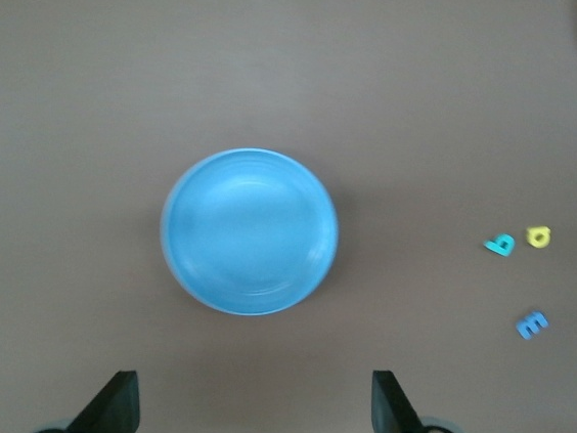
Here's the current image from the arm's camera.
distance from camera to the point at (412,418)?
0.115 m
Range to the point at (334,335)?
0.511 m
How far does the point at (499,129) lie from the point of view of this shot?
0.475 m
